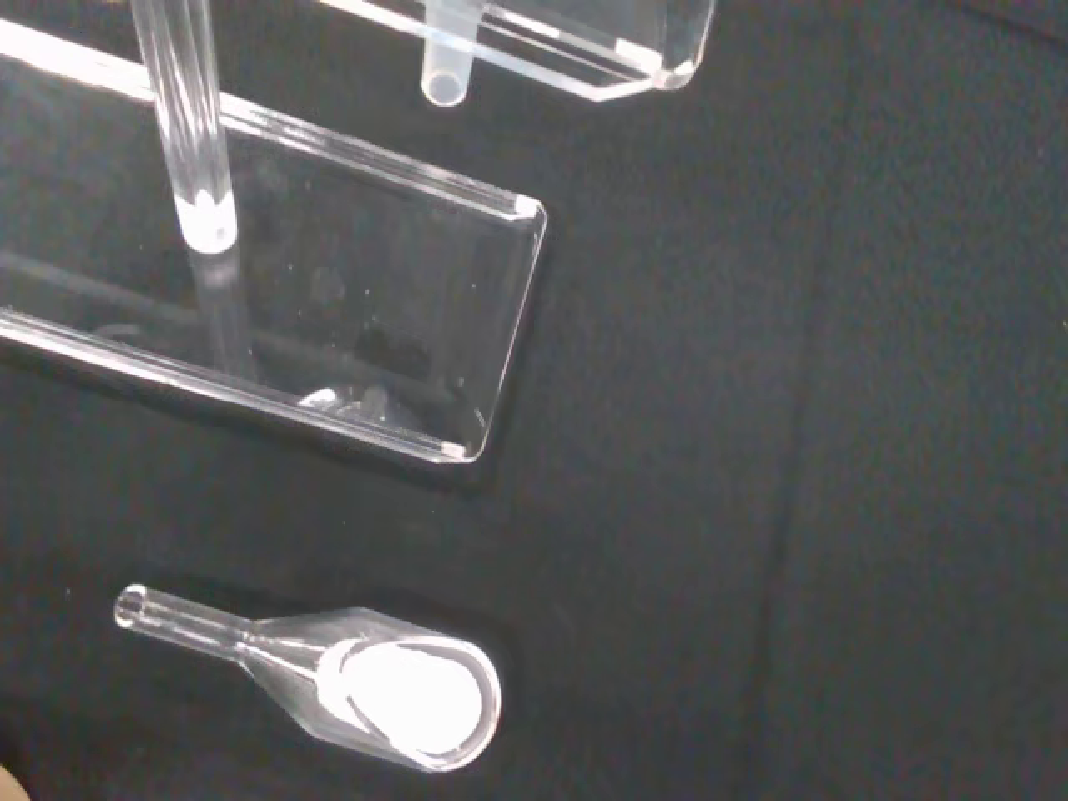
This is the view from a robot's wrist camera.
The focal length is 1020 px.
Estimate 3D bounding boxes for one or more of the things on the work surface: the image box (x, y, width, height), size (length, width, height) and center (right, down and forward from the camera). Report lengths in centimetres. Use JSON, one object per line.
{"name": "clear glass flask", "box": [113, 584, 388, 189], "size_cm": [10.7, 3.4, 2.2], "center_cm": [-6.1, 7.1, 27.8]}

